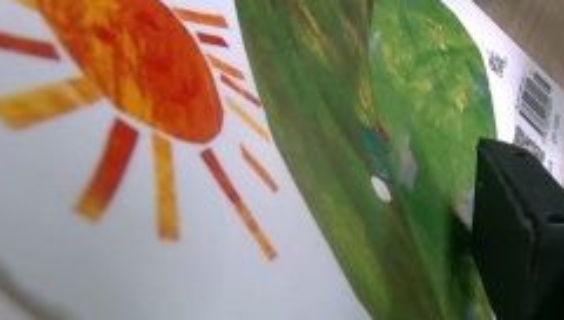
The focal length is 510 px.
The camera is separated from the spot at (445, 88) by 13 cm.
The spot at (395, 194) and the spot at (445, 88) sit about 5 cm from each other.
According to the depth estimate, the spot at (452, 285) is 10 cm from the camera.
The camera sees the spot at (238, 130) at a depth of 8 cm.
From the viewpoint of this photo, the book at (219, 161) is 8 cm away.
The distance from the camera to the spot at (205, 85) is 8 cm.
